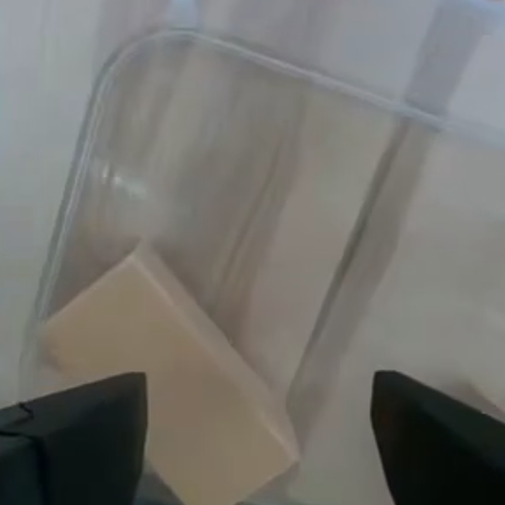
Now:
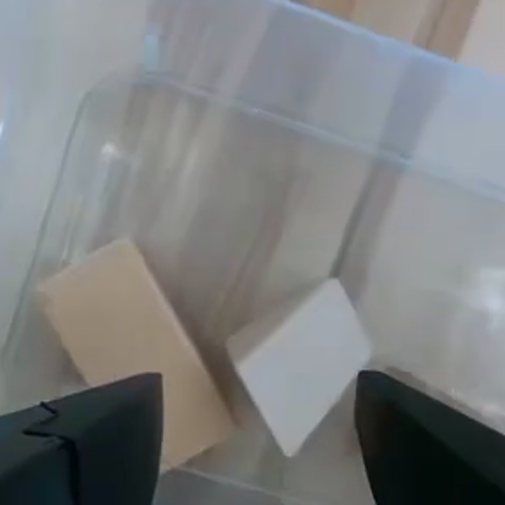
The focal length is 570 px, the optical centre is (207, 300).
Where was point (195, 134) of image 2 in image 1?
[178, 84]
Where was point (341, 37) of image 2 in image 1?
out of view
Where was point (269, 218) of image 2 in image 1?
[269, 187]
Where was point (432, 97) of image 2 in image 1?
[482, 27]
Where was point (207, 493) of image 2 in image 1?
hidden
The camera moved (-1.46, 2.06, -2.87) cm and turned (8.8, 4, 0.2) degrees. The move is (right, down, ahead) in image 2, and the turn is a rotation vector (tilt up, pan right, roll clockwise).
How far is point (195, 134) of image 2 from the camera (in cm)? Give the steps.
In image 1: (178, 84)
Lens distortion: small
With the camera's turn undone = (178, 84) rotated by (-8.8, -4, -0.2) degrees = (139, 179)
Disparity in x = 139 - 195 = -56 px
Pixels from centre = 139 - 207 = -68 px
Depth = (focal length * move right - pixels from centre * move ahead) / disparity = (570 * (-1.46) - (-68) * (-2.87)) / (-56) = (-832.2 - 195.16) / (-56) = -1027.36 / (-56) = 18.3 cm
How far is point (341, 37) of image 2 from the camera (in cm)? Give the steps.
In image 1: out of view, so can't triangulate
Depth: about 18.7 cm
